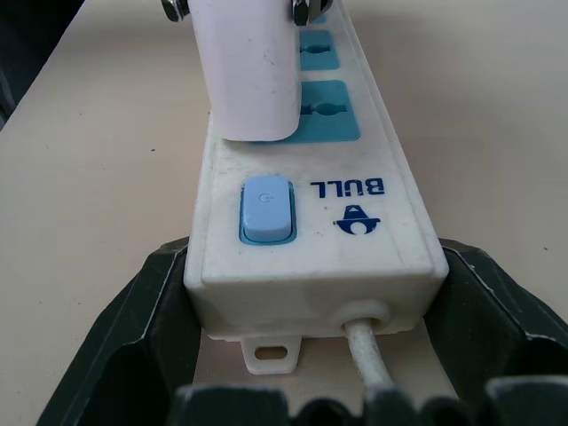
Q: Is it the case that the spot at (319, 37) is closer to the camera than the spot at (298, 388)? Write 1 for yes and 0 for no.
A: 0
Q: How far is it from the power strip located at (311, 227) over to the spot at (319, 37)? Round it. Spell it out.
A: Ten centimetres.
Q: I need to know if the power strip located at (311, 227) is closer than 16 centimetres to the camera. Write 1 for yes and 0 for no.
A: 1
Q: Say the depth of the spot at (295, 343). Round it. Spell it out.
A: Nine centimetres.
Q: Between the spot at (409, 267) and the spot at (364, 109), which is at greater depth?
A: The spot at (364, 109).
